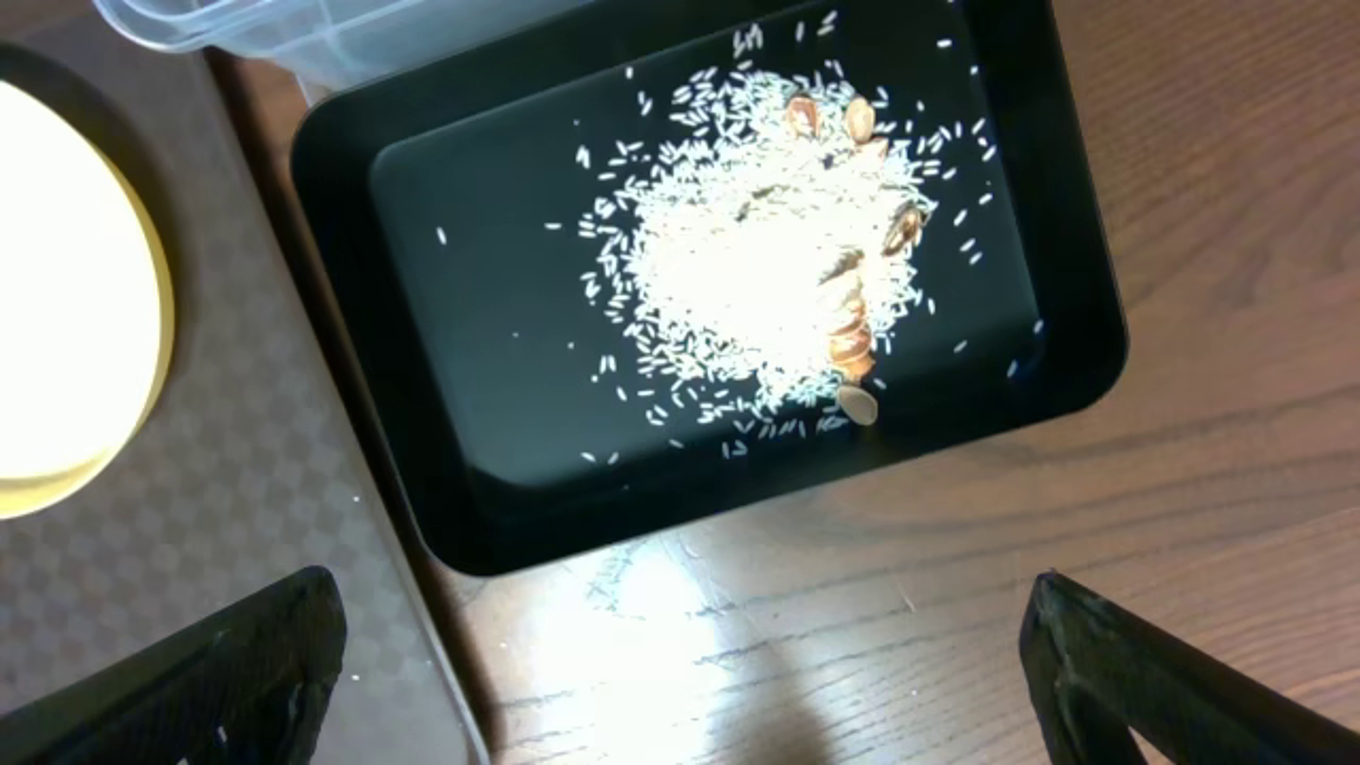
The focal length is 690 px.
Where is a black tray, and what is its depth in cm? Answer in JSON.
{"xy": [432, 149], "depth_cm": 28.3}
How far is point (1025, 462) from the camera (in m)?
0.29
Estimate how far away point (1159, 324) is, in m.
0.28
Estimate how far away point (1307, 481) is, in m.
0.29
